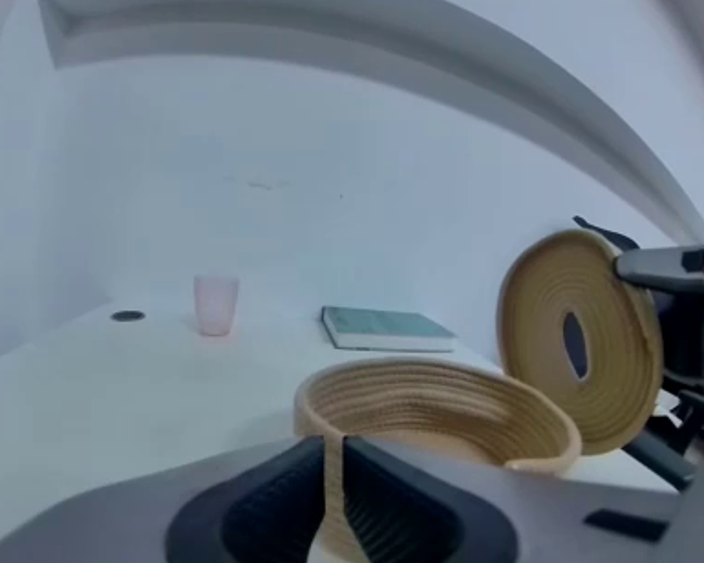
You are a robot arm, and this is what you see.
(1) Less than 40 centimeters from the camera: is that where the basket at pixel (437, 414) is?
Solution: yes
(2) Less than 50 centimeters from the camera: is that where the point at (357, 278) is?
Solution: no
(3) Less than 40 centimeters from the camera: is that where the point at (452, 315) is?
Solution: no
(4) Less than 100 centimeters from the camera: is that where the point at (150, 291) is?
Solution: yes
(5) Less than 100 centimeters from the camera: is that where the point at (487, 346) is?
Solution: yes
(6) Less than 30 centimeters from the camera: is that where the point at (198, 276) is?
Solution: no
